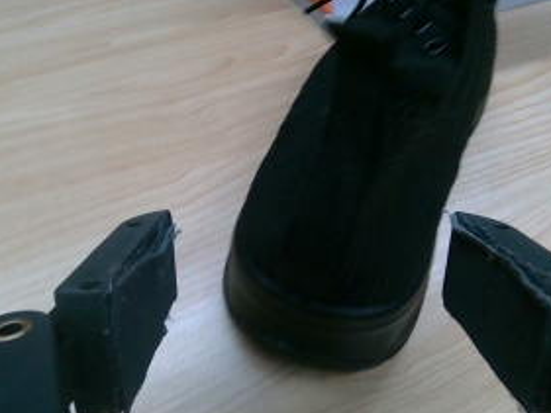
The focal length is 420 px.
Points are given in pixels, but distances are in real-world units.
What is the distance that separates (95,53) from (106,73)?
2.8cm

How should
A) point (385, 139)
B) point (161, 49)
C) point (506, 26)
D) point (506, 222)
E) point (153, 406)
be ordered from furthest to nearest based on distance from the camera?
point (506, 26), point (161, 49), point (506, 222), point (153, 406), point (385, 139)

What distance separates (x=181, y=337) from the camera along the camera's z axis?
7.01 inches

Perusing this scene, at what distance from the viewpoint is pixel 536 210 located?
0.224 m

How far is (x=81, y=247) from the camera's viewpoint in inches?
8.04

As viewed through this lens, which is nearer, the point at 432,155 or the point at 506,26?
the point at 432,155

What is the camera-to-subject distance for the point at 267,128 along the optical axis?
0.861 feet

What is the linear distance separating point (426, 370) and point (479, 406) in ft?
0.073

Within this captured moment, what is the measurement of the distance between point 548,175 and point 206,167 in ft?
0.636

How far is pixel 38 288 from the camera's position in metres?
0.191

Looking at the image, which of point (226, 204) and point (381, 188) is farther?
point (226, 204)

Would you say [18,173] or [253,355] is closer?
[253,355]

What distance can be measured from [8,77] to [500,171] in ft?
1.060

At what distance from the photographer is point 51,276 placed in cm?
19.4

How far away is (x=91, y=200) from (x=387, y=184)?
159mm

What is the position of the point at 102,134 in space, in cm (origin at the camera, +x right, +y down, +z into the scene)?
(-10.5, -4.4, 25.6)

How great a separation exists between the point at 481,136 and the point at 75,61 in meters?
0.280

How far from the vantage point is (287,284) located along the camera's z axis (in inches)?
5.75

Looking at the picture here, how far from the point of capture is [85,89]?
0.283 metres

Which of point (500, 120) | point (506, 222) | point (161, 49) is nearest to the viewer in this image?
point (506, 222)

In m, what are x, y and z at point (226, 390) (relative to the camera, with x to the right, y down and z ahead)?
(-0.019, 0.073, 0.165)

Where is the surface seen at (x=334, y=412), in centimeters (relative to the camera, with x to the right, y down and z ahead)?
(2.3, 7.9, 16.0)

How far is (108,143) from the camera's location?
25.1cm
